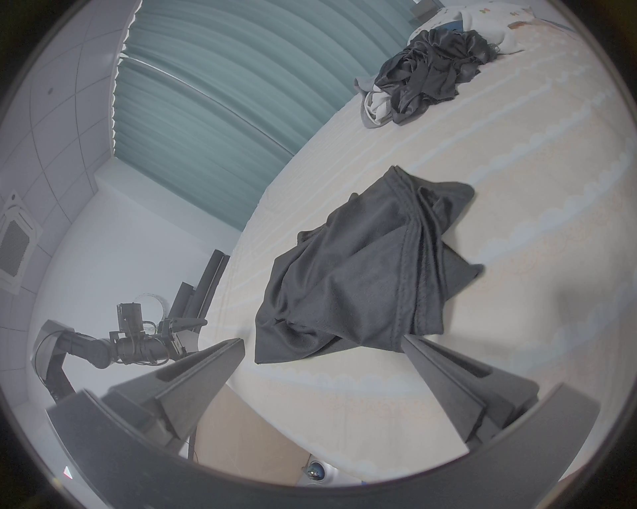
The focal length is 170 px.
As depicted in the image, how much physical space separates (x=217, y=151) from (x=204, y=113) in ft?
1.436

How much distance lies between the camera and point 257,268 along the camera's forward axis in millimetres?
504

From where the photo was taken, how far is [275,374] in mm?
206

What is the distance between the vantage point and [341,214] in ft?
0.624

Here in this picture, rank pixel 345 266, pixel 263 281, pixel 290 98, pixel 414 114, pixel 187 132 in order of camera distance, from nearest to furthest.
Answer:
pixel 345 266 → pixel 414 114 → pixel 263 281 → pixel 290 98 → pixel 187 132

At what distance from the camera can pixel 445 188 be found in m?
0.130

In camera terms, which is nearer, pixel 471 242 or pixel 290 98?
pixel 471 242

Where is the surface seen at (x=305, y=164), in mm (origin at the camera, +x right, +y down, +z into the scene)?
(-61, -411, 731)

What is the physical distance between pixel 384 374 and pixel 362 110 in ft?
1.692

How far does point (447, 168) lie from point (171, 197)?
3111 mm

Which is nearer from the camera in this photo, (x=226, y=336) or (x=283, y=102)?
(x=226, y=336)

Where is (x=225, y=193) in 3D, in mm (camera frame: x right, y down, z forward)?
(-1237, -813, 2046)

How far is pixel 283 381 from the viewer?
0.189 metres

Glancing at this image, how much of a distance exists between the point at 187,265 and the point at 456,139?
111.68 inches

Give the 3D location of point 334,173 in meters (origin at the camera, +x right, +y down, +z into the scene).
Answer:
(0.040, -0.196, 0.390)

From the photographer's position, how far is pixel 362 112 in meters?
0.353

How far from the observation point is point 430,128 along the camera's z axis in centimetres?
19.6

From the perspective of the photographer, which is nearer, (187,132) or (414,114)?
(414,114)

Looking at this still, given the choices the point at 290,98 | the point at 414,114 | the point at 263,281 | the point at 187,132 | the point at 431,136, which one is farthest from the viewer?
the point at 187,132

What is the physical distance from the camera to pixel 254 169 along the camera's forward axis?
5.704ft

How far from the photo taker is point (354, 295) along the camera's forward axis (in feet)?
0.486

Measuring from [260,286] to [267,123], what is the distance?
1.606 meters

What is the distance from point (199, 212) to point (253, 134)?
1.586 metres
